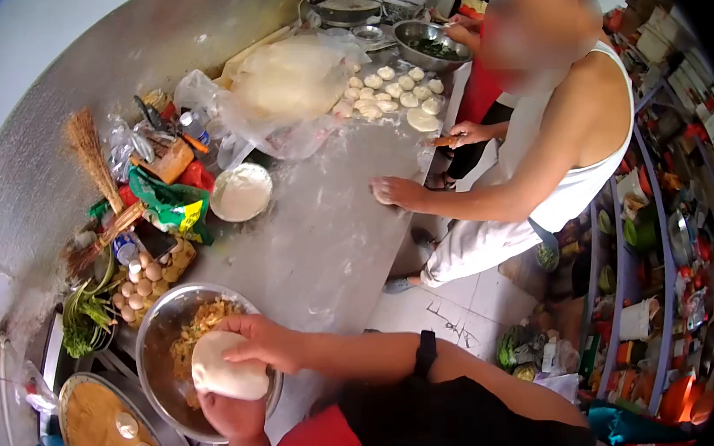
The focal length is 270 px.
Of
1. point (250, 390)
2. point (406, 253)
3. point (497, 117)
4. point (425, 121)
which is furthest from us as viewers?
point (406, 253)

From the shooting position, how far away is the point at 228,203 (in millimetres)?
659

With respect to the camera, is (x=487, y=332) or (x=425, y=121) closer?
(x=425, y=121)

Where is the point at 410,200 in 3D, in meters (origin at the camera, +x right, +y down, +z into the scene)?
(0.138, -0.058, 0.691)

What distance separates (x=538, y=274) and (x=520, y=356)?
2.527ft

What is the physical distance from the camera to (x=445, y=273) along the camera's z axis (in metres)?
1.088

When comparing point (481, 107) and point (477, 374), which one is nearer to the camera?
point (477, 374)

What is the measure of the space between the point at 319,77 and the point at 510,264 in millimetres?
1638

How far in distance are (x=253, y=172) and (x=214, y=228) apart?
0.619 ft

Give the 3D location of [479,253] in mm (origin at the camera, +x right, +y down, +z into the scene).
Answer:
(403, 96, 821)

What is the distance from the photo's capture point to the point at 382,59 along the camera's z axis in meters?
1.093

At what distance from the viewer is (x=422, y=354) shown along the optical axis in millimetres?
321

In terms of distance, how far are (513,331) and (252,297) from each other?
1.445m

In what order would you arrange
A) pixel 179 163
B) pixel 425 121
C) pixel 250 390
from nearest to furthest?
1. pixel 250 390
2. pixel 179 163
3. pixel 425 121

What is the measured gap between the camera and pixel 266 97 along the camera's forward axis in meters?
0.795

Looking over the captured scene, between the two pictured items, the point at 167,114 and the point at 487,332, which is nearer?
the point at 167,114

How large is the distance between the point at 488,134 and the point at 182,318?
1.039m

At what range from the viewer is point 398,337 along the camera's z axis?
1.099 feet

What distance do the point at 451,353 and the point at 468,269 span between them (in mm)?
672

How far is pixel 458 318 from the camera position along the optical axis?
1.478 metres

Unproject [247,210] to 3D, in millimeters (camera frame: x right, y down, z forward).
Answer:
(-272, -34, 638)

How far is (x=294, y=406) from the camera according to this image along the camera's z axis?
509mm

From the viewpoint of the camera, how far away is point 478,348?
1445mm
